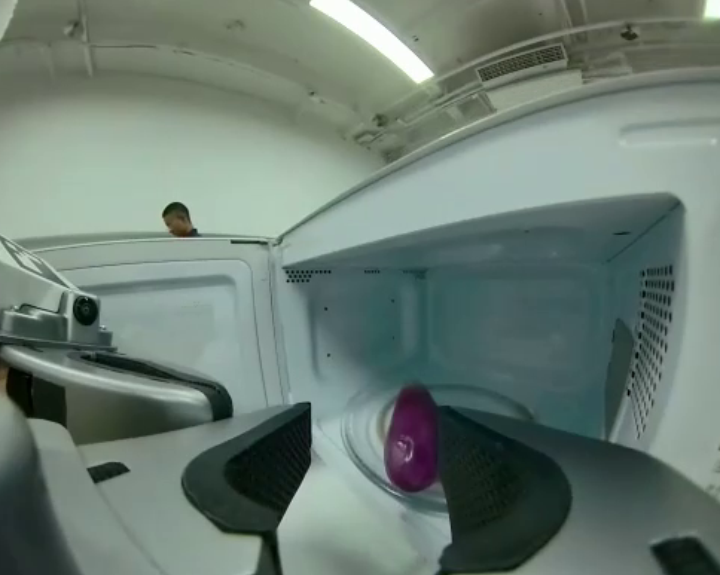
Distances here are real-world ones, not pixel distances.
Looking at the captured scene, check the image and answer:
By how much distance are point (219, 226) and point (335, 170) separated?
163.4cm

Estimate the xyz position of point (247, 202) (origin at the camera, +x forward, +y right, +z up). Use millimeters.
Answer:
(2126, -1155, 875)

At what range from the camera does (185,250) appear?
0.639ft

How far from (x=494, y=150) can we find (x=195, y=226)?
2.417 metres

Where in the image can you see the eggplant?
(412, 439)

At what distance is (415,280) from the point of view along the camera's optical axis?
1.255 feet

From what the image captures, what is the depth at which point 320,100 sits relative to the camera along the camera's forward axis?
2.069 metres

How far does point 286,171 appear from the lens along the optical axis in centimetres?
237.6

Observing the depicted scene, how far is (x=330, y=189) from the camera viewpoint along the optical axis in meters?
2.770

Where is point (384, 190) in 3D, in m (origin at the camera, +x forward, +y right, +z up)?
(0.105, 0.012, 0.047)

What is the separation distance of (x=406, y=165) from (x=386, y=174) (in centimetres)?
1.3

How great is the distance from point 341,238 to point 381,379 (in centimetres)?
26.1

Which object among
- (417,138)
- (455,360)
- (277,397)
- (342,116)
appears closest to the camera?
(277,397)

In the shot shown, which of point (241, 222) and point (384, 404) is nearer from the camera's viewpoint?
point (384, 404)

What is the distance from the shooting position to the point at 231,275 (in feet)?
0.728

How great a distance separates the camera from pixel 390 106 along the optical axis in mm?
2213

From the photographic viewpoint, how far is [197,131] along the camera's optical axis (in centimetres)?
171.7

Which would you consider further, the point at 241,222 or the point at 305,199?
the point at 305,199
